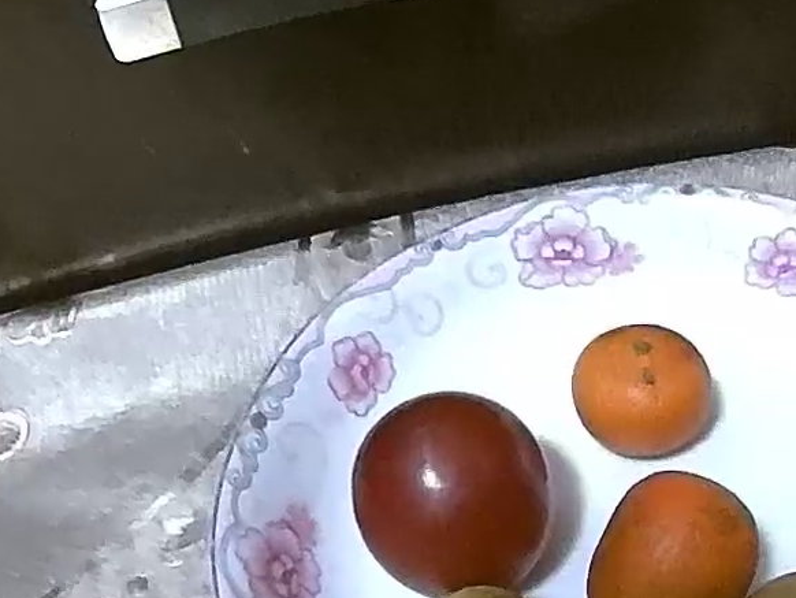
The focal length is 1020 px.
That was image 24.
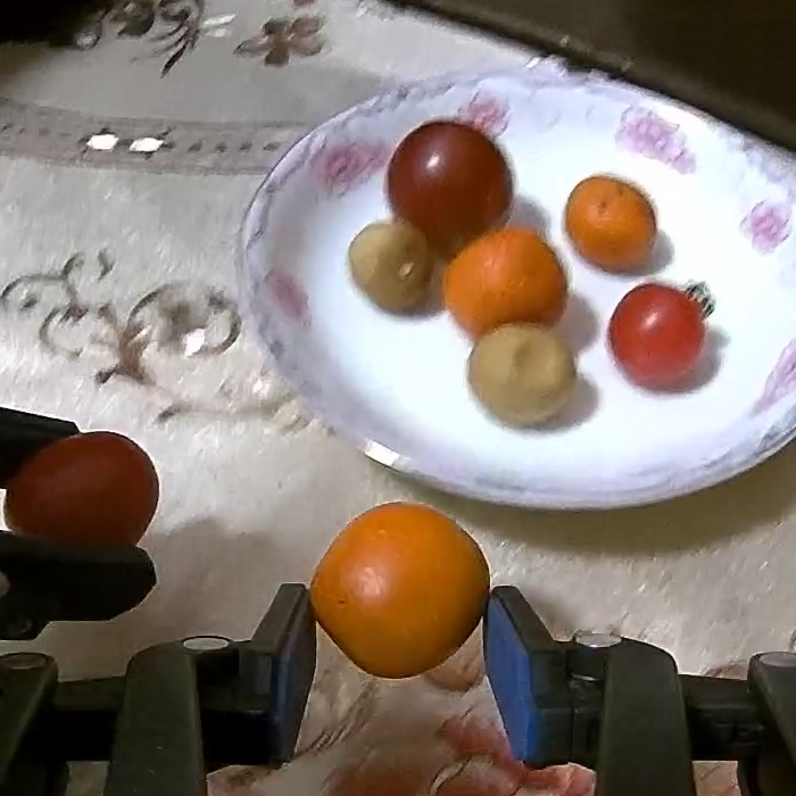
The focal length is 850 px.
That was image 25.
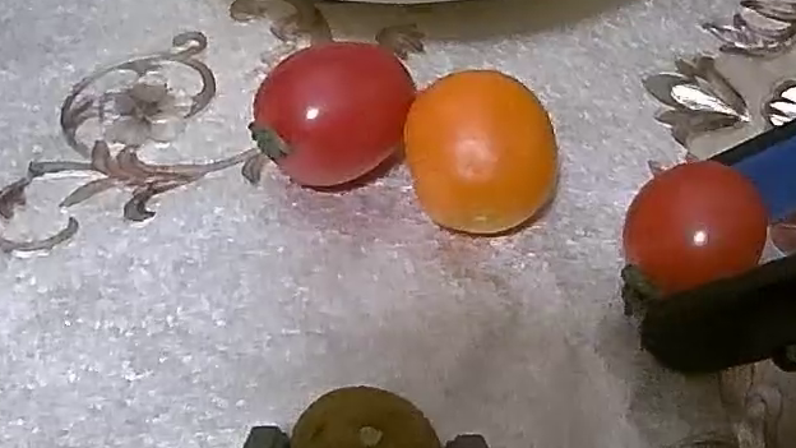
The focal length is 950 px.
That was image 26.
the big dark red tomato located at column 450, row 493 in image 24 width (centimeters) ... 3.9
